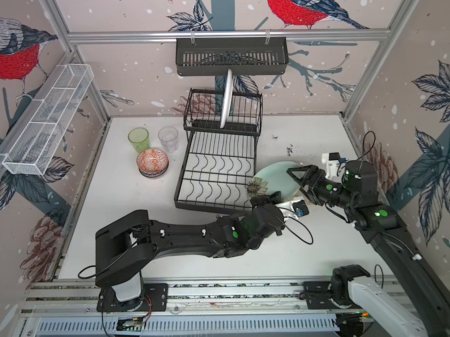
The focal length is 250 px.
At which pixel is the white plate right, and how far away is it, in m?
(227, 97), 0.783 m
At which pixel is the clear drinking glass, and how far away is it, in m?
(168, 136), 1.129 m
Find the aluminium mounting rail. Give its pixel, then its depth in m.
(349, 297), 0.638 m
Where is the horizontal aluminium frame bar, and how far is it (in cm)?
(176, 37), 92.7 cm
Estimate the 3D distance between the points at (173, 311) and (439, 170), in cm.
87.8
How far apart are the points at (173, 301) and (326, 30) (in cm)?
106.3
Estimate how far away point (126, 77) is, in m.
1.106
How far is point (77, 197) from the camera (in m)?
1.017
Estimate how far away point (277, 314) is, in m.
0.728
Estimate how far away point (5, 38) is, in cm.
70.0
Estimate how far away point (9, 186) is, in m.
0.707
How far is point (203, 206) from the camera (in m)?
0.912
